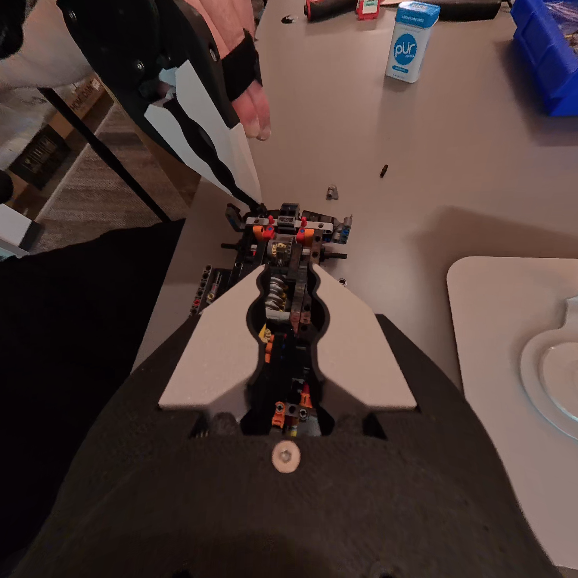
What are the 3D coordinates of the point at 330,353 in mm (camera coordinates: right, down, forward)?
(13, 21, 78)

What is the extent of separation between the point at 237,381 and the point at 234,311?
3.2cm

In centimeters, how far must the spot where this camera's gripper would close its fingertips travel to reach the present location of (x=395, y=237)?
16.7

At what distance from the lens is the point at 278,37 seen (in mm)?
464

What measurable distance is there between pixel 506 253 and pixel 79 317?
0.489 m

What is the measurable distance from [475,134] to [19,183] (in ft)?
6.950

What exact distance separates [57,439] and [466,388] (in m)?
0.387

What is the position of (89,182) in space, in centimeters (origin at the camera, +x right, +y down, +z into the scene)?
(-124.9, -66.5, 152.1)

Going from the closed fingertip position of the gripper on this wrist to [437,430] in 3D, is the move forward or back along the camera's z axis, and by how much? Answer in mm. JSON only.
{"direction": "back", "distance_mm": 94}

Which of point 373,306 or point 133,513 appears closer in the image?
point 133,513

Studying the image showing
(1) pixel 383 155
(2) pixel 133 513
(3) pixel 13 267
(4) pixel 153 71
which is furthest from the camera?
(3) pixel 13 267

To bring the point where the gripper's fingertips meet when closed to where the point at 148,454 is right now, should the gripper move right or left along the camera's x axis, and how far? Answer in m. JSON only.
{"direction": "left", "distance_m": 0.031}

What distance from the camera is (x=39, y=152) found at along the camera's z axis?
1.442 m

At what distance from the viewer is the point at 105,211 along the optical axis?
55.59 inches

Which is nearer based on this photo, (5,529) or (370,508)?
(370,508)

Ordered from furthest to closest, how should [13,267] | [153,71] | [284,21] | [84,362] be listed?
[284,21] → [13,267] → [84,362] → [153,71]

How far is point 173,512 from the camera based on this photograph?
0.042 meters

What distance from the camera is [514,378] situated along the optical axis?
199mm

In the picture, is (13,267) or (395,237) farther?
(13,267)

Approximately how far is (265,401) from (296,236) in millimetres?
136

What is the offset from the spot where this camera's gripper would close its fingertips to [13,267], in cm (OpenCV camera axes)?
(-40.2, -1.6, 20.2)

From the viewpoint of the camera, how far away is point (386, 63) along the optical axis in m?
0.389

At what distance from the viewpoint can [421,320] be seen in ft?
0.749

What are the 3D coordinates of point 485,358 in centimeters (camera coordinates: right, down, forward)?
(16.7, 5.9, 20.7)

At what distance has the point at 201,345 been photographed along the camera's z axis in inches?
3.14

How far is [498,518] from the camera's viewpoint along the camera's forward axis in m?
0.045

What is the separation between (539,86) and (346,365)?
0.477 metres
